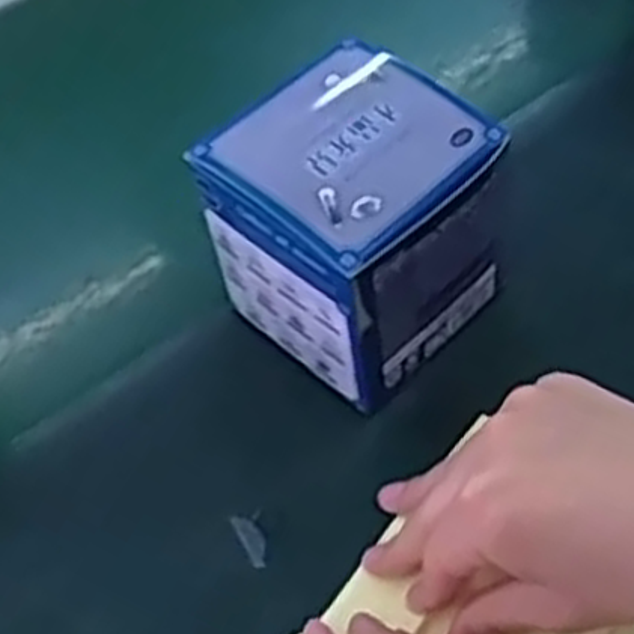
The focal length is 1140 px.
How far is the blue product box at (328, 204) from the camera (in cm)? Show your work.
Edges: (242, 318), (470, 104)
True size: about 11.5 cm
Size in pixels = sqrt((470 - 242)^2 + (318 - 104)^2) = 313 px
Distance from the camera = focal length * true size / size in pixels = 1140 * 11.5 / 313 = 41.9 cm
